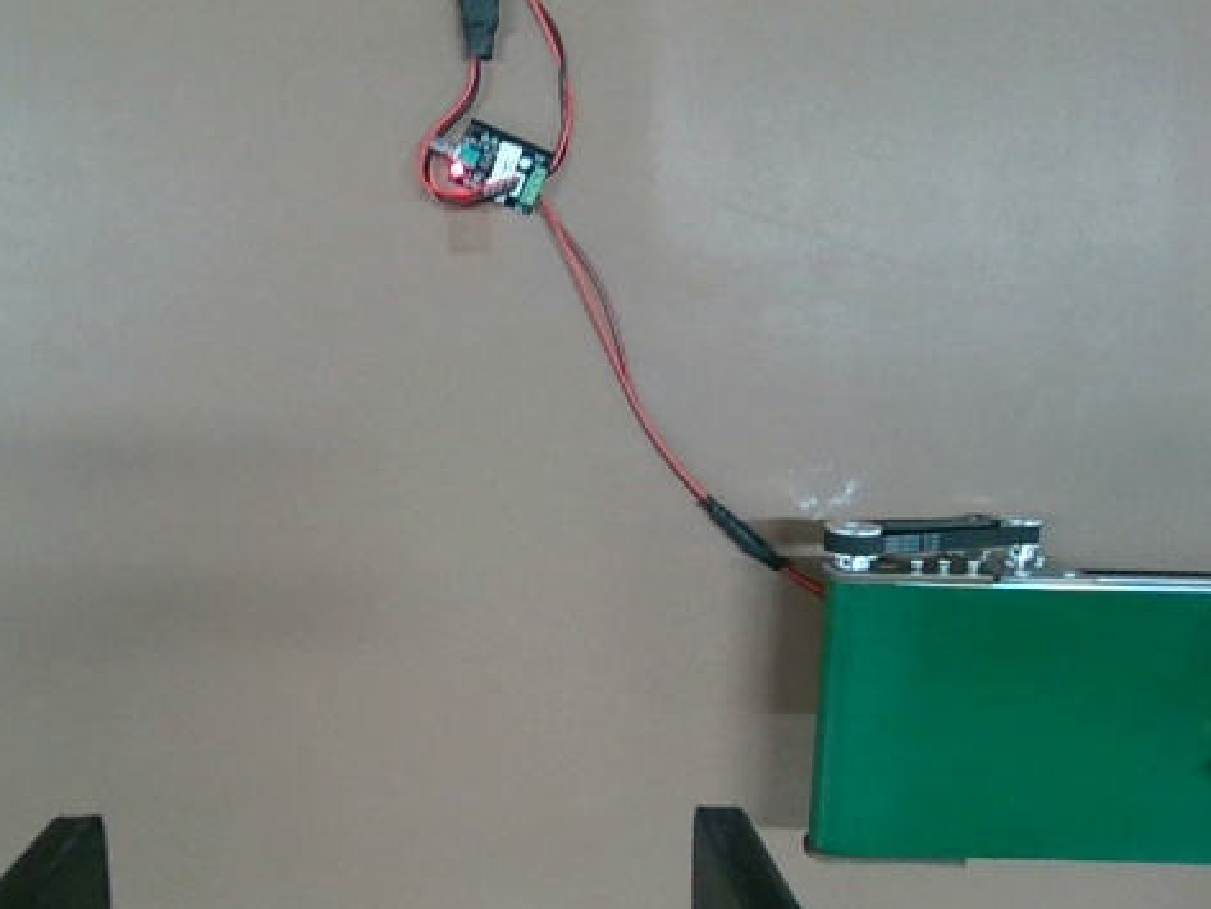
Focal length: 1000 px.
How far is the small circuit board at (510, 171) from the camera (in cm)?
52.7
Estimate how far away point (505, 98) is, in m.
0.534
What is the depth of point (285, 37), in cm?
53.1
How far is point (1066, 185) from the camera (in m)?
0.533
